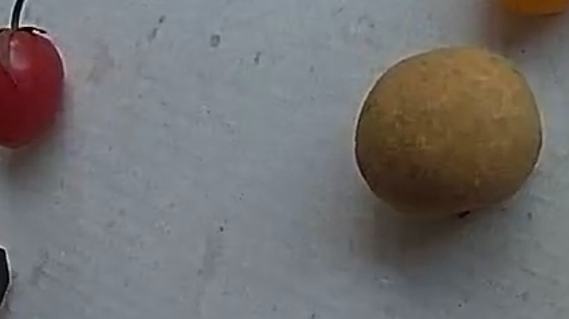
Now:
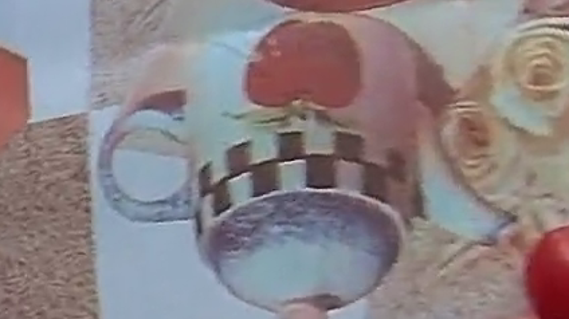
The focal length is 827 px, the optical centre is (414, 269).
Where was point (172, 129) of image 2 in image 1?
out of view
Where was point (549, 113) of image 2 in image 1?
out of view
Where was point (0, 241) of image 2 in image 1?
out of view
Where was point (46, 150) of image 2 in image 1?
out of view
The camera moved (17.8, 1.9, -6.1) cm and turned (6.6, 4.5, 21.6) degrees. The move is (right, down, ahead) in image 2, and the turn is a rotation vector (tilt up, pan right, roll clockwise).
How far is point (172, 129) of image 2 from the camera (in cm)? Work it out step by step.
Same point in image 1: out of view, so can't triangulate
Depth by eye ≈ 17.8 cm
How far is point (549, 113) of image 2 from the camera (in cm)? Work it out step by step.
Same point in image 1: out of view, so can't triangulate
Depth by eye ≈ 16.1 cm
